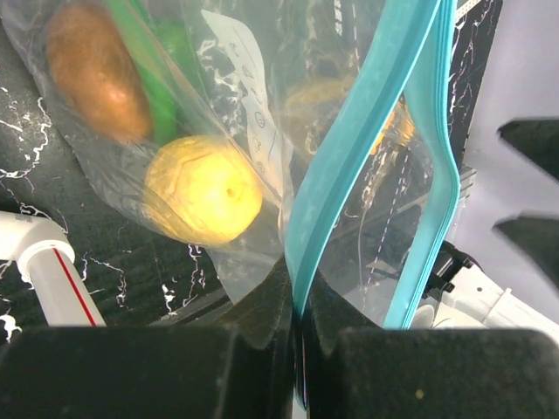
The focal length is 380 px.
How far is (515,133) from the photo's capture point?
20.2cm

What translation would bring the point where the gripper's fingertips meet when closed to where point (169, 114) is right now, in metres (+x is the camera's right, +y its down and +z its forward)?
(-0.083, -0.085, 0.119)

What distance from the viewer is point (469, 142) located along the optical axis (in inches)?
29.11

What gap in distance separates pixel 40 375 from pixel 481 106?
0.788 m

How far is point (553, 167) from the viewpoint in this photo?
0.211 metres

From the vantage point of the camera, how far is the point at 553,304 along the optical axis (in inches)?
28.71

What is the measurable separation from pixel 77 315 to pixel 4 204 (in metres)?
0.121

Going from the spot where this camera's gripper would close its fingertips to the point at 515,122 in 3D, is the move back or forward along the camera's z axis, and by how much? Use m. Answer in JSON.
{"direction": "forward", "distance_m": 0.052}

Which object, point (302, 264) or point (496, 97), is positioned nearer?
point (302, 264)

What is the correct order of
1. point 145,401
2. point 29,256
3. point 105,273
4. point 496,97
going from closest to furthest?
point 145,401, point 29,256, point 105,273, point 496,97

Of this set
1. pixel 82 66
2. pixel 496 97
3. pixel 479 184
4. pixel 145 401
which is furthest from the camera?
pixel 479 184

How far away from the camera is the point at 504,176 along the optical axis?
0.724 metres

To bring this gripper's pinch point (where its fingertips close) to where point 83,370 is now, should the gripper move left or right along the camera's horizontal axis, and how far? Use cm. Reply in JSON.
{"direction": "left", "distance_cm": 2.3}

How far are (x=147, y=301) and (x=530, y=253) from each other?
1.163 ft

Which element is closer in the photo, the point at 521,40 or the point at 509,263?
the point at 521,40

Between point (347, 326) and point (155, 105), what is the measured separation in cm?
22.9

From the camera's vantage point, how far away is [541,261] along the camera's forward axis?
17.3cm

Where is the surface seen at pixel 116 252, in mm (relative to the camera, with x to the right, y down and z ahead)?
(-149, 40, 356)

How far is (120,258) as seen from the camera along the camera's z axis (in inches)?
14.23

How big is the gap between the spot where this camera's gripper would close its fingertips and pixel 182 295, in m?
0.313

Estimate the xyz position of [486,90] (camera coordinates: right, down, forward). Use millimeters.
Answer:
(375, -216, 659)

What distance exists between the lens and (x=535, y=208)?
69.5 cm

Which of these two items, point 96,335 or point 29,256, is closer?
point 96,335

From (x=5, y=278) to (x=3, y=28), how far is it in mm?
183

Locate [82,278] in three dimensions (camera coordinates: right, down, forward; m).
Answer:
(-0.175, 0.061, 0.346)

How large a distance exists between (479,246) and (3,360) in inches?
36.82

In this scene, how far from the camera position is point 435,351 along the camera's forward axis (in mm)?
31
